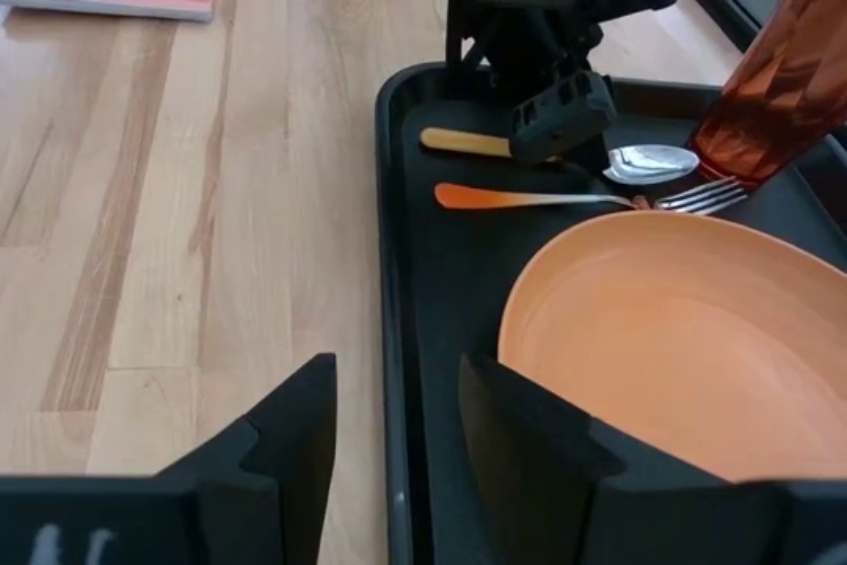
Question: Which vertical line of a 3x3 composition grid lies closer to the plate seen at <675, 319>: left or right?
[A] right
[B] left
Answer: [A]

Question: Where, right or left, would the plate seen at <675, 319> be in a top-bottom flipped copy of the picture?
[A] right
[B] left
Answer: [A]

